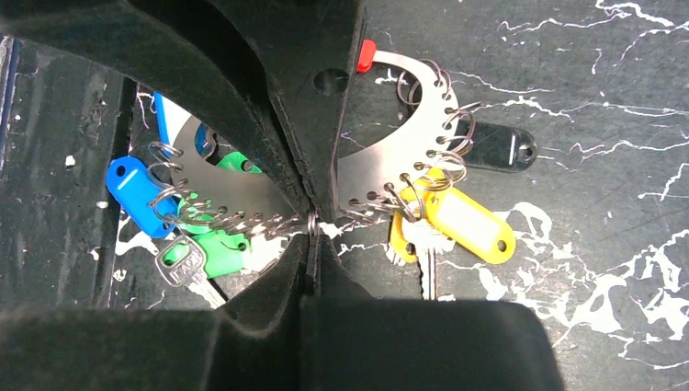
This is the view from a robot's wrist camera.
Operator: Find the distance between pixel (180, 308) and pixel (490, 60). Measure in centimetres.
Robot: About 19.9 cm.
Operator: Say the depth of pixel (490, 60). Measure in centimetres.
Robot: About 20.2 cm.
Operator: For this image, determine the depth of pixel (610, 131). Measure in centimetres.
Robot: About 19.8 cm.
